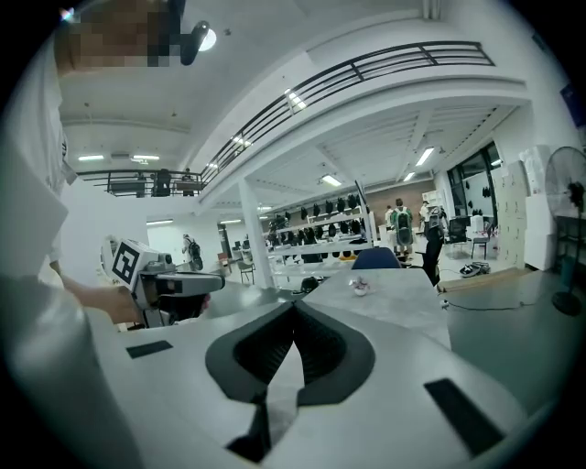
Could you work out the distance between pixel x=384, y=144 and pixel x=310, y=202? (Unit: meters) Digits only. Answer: 2.17
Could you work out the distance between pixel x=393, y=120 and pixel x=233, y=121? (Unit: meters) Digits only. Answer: 3.82
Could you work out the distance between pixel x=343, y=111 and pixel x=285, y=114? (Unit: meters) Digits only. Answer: 1.23
